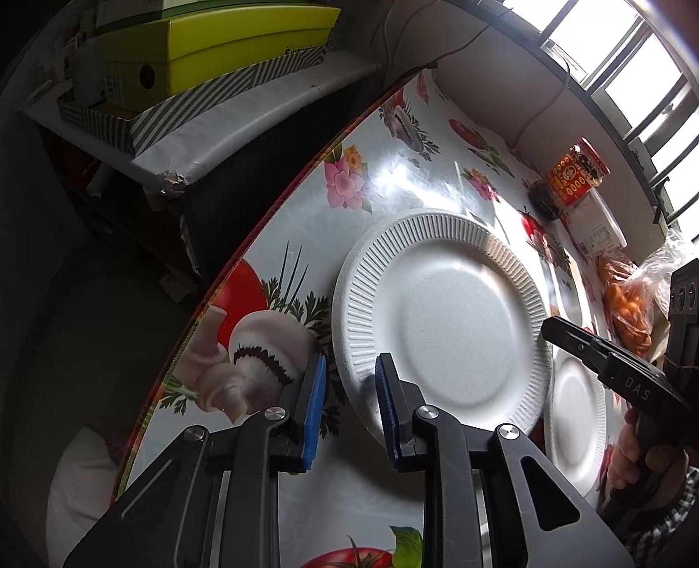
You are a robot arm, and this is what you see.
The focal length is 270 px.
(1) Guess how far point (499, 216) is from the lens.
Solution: 0.244 meters.
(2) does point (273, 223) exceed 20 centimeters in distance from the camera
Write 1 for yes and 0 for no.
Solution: 0
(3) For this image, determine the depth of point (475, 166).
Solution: 0.275 meters.
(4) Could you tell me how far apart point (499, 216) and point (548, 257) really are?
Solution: 0.090 meters.
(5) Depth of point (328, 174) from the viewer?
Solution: 0.156 meters.
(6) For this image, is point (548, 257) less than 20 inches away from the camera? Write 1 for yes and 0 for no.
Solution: 1
